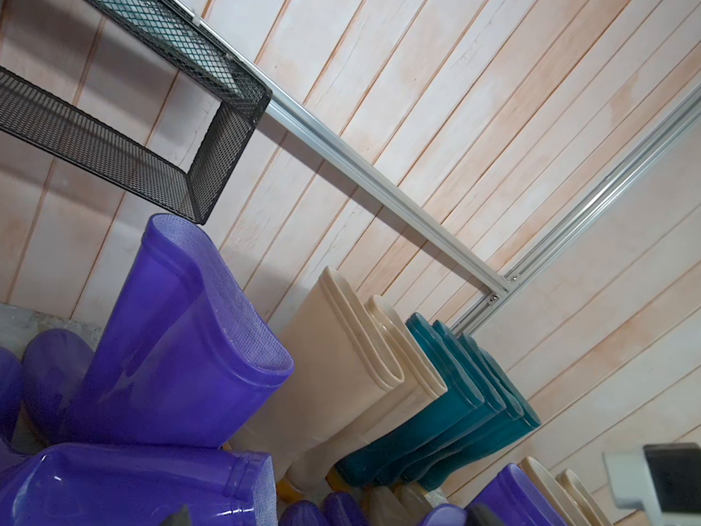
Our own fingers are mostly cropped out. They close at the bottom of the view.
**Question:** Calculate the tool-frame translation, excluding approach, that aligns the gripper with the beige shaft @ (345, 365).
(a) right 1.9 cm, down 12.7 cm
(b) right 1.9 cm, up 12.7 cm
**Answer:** (a) right 1.9 cm, down 12.7 cm

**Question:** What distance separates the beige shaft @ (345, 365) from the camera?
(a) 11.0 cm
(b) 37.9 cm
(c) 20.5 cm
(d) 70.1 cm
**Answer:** (b) 37.9 cm

